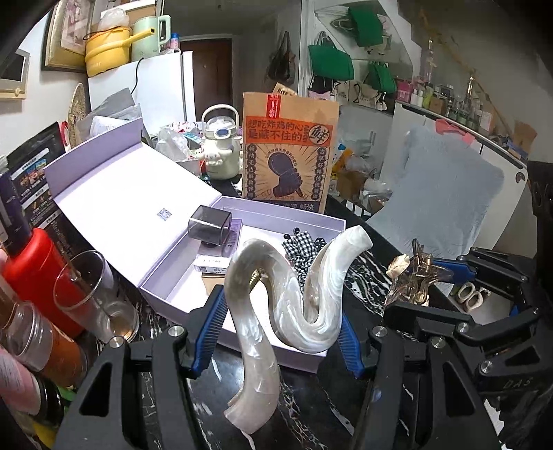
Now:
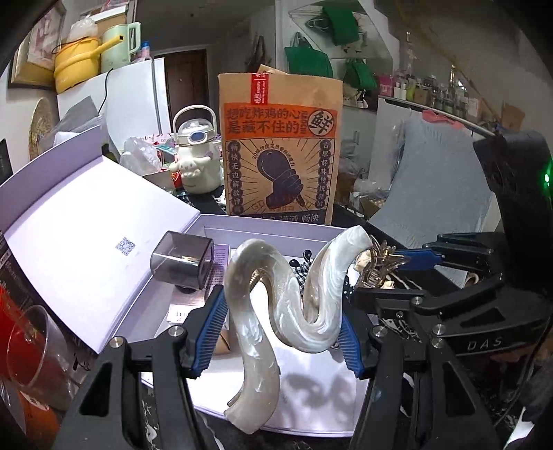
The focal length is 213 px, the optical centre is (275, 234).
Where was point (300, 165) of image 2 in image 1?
[301, 165]
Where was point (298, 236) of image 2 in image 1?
[297, 219]
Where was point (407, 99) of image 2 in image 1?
[423, 106]
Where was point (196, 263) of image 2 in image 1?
[219, 227]
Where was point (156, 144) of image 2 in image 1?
[182, 131]
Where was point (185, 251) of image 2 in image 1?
[211, 219]
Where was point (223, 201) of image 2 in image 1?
[240, 188]
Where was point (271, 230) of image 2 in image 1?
[274, 212]
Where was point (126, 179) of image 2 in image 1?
[162, 164]
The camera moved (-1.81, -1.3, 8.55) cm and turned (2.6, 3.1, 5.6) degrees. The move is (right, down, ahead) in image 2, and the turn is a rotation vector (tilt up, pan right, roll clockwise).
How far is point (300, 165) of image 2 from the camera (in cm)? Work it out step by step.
Match in image 1: (301, 165)
Lens distortion: small
Corrected for the turn = (301, 165) rotated by (-2.6, -3.1, -5.6) degrees = (283, 174)
Parallax in x = 283 - 300 = -17 px
Pixels from centre = 283 - 275 = 8 px
Depth = (focal length · move right - pixels from centre · move ahead) / parallax = (213 · (-1.81) - 8 · 8.55) / (-17) = (-385.53 - 68.4) / (-17) = -453.93 / (-17) = 26.7 cm
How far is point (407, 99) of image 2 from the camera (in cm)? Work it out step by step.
Match in image 1: (423, 106)
Lens distortion: too large to triangulate
Estimated depth ≈ 108.8 cm
